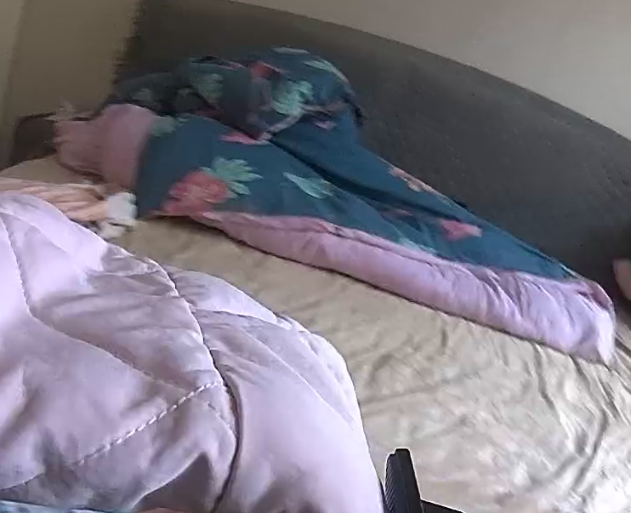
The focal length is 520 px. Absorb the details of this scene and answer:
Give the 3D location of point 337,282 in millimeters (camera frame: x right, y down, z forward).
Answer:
(46, 56, 1124)

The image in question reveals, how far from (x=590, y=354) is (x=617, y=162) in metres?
1.031

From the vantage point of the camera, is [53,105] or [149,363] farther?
[53,105]

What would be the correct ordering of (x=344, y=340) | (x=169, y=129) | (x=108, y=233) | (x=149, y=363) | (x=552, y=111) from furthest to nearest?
(x=552, y=111)
(x=169, y=129)
(x=108, y=233)
(x=344, y=340)
(x=149, y=363)

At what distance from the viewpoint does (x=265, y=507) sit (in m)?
0.074

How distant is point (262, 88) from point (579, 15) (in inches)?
56.13

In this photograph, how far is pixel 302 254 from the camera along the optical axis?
3.740 feet

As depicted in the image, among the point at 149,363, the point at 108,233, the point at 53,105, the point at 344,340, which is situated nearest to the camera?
the point at 149,363

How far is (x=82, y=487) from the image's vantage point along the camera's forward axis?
7.0 cm

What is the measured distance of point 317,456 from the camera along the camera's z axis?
79 millimetres

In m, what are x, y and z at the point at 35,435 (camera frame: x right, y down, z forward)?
(-0.044, 0.025, 0.069)

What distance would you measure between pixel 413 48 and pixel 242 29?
0.650m

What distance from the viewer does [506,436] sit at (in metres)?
0.726

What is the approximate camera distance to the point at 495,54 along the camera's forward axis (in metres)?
1.915

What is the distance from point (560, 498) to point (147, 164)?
1136mm

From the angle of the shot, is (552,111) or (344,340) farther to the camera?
(552,111)

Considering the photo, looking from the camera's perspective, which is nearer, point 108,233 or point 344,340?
point 344,340

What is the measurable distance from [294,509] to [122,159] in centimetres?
135.6

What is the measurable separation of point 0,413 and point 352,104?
1365 millimetres

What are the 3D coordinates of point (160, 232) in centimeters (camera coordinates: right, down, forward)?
(-34.6, -6.0, 114.1)

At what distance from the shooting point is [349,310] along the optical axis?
3.274ft

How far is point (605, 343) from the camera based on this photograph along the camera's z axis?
111.8 cm

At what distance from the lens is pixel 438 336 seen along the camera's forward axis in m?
1.006
